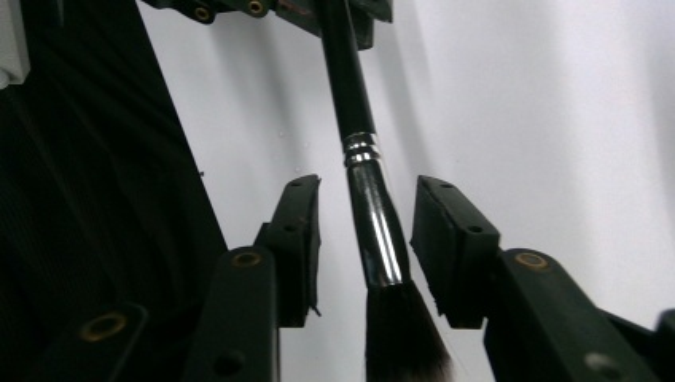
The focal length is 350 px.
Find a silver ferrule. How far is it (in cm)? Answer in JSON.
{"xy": [382, 249], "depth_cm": 8.5}
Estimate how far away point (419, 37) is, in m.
0.184
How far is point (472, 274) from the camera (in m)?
0.072
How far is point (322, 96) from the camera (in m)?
0.194
